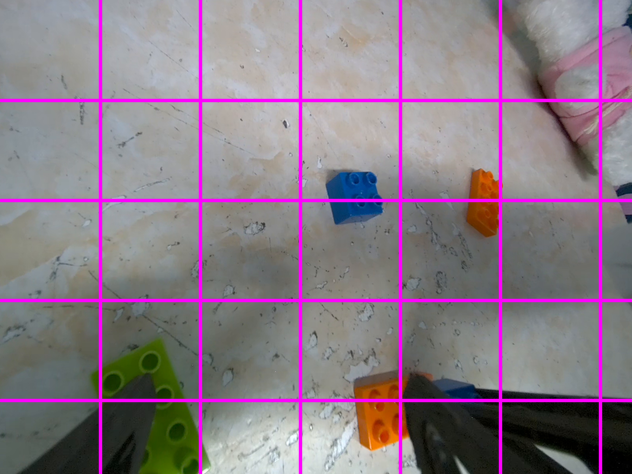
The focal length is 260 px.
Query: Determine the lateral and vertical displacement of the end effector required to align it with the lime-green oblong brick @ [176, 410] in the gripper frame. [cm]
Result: 5.1 left and 3.7 down
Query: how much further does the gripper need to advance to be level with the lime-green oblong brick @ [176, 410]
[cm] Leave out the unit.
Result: 1.6
